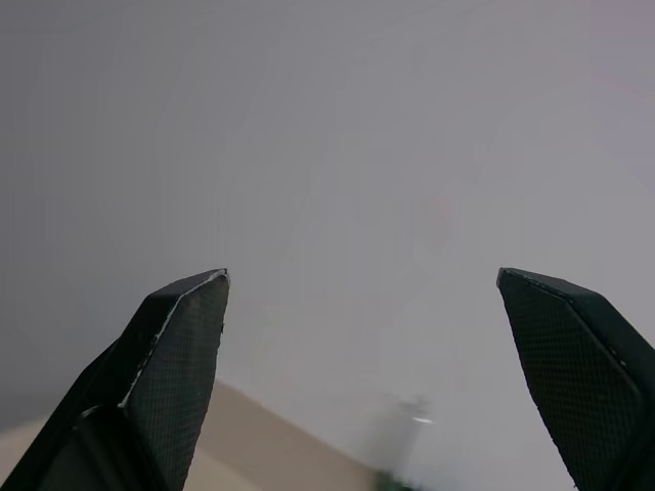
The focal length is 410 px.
1. Please report the distance between the lens and the spot at pixel (x=184, y=473).
7.3 cm
2. Tell me if the spot at pixel (x=609, y=448) is farther away than the spot at pixel (x=187, y=280).
nope
3. How far does the camera sit from the spot at pixel (x=111, y=211)?
82.1 cm
4. what depth is the spot at pixel (x=618, y=346) at
6.4 cm
5. Would the spot at pixel (x=139, y=476) be more than 3 cm from the camera in this shot?
yep
6. What's the depth to the spot at pixel (x=603, y=327)?
6.7 cm
7. Could you work out the distance between the spot at pixel (x=618, y=346) and the spot at pixel (x=603, y=327)?
0.4 cm
8. What distance is there between the spot at pixel (x=184, y=473) and the spot at pixel (x=111, y=211)?
86.2 cm
